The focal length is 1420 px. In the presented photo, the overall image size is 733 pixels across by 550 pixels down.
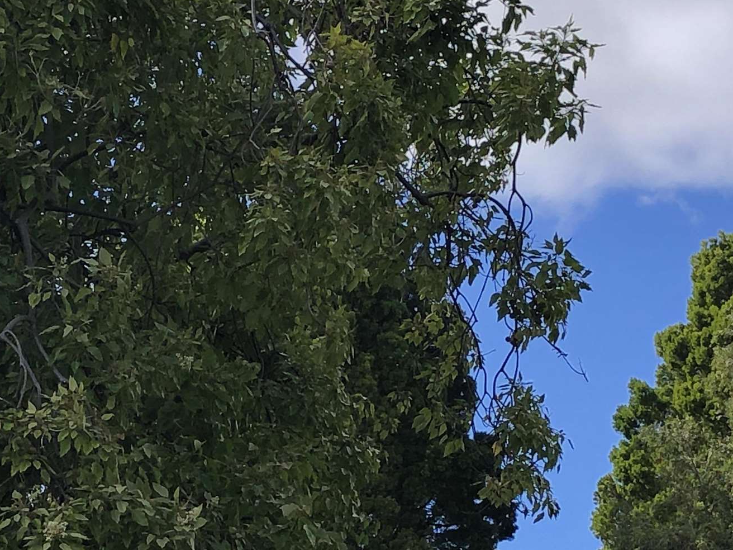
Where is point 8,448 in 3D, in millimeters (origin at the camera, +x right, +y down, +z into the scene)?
(-2077, 1003, 8121)

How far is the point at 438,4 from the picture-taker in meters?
11.1

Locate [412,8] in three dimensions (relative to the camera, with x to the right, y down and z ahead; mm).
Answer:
(336, -1963, 10798)

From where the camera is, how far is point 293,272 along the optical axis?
362 inches

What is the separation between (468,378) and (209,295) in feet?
10.8

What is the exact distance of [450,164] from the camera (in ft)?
41.1

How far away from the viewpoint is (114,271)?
8.85 meters

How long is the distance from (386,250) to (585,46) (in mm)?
2223

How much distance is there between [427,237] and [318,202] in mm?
3274

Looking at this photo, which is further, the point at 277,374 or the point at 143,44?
the point at 277,374

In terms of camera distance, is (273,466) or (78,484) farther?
(273,466)

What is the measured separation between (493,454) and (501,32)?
3430 millimetres

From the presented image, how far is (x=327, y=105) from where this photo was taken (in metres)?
10.0

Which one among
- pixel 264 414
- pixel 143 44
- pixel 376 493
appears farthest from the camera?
pixel 376 493

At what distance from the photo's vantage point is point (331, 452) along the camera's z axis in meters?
12.0

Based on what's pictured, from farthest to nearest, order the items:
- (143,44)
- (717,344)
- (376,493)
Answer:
(717,344) > (376,493) > (143,44)

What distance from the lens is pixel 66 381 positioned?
27.1ft

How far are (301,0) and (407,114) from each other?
121 centimetres

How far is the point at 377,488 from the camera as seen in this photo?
2988cm

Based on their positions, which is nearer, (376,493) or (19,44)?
(19,44)

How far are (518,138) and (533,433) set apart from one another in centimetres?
240

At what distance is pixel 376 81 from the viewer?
10.1m

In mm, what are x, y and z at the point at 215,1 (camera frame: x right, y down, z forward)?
(-1095, -1962, 10446)
